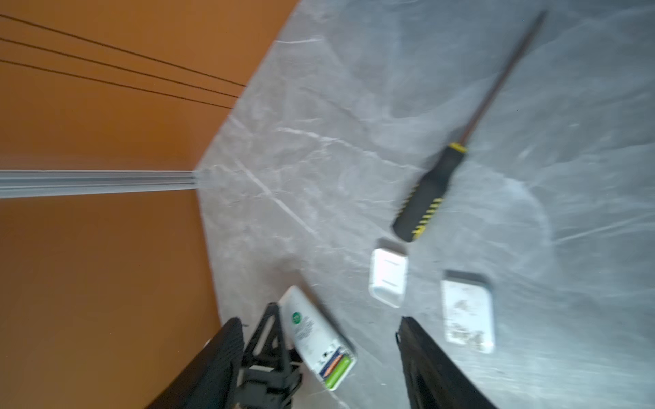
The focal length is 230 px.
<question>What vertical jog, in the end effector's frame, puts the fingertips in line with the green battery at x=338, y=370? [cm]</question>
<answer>It's 23.7 cm down.</answer>
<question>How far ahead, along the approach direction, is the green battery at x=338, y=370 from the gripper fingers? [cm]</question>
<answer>Still 11.2 cm.</answer>
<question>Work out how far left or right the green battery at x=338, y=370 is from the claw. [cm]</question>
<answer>2.8 cm to the right, more or less.</answer>
